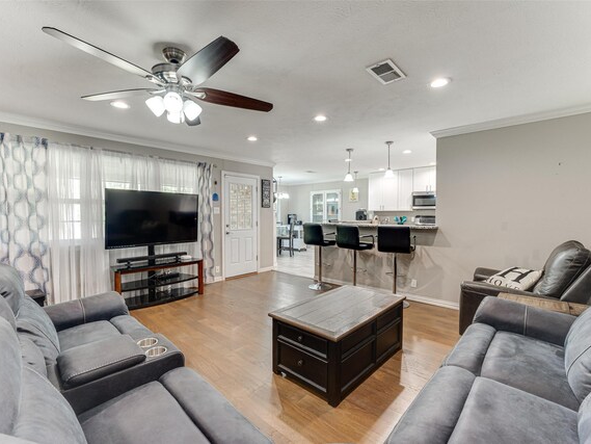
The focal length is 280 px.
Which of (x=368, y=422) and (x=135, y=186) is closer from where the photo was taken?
(x=368, y=422)

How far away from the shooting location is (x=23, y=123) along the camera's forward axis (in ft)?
11.0

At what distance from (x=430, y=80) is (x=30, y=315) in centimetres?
332

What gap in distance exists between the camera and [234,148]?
4.95 m

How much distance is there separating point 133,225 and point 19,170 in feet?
4.50

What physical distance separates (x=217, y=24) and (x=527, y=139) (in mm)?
3662

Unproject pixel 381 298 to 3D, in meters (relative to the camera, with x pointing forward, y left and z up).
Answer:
(2.63, -0.81, -0.73)

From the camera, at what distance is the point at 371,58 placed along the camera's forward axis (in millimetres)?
2076

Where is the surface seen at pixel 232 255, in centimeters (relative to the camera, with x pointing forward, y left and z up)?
(559, 129, -67)

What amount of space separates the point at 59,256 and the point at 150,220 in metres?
1.14

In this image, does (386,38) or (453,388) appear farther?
(386,38)

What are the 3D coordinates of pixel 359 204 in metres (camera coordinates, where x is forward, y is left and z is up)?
(9.06, -2.09, 0.58)

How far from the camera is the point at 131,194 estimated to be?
395cm

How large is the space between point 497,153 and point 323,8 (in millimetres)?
3122

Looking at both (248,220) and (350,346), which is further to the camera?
(248,220)

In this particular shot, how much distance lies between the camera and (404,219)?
17.1ft

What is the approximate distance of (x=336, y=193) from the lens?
9.61 meters

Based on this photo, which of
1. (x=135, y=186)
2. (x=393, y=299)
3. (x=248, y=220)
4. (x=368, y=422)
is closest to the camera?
(x=368, y=422)

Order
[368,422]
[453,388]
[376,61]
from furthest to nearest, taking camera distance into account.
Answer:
1. [376,61]
2. [368,422]
3. [453,388]

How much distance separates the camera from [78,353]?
1372 millimetres

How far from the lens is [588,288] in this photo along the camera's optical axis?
2.20 metres

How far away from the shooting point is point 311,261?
24.8 feet

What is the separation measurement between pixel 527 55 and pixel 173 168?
4.59 metres
